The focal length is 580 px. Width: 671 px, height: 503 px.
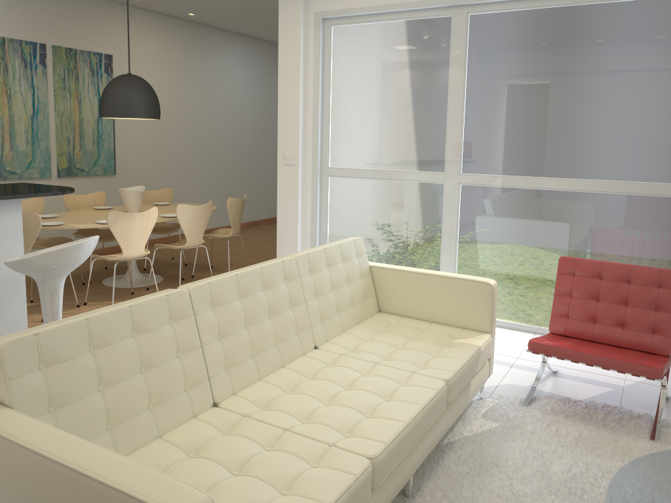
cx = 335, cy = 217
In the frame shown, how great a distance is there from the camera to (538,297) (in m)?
4.71

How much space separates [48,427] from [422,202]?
393cm

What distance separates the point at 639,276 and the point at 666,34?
1811 mm

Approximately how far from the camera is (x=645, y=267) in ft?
11.5

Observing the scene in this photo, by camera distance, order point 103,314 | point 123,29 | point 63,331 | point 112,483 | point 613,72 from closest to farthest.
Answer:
point 112,483 → point 63,331 → point 103,314 → point 613,72 → point 123,29

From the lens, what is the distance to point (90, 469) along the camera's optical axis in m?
1.39

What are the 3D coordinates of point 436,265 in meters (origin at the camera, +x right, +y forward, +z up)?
(0.89, 5.12, -0.43)

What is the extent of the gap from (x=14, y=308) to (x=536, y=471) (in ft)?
9.35

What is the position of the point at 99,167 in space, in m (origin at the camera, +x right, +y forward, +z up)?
(-2.95, 7.26, 0.62)

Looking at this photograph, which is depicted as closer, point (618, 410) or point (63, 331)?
point (63, 331)

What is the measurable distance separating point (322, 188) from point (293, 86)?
1.00 meters

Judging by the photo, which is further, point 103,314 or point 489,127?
point 489,127

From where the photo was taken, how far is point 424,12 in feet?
16.1

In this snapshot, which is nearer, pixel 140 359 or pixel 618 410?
pixel 140 359

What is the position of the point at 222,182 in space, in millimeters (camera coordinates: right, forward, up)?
(-1814, 9308, 560)

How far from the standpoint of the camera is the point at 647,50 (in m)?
4.15

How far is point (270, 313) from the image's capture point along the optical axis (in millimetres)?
2801

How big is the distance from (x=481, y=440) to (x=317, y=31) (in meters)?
3.86

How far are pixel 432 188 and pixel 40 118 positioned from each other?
4.49 m

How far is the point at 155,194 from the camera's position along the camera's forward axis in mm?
7114

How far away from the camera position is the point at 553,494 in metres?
2.56

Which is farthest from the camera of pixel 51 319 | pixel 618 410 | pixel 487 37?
pixel 487 37

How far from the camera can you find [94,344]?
6.49 feet
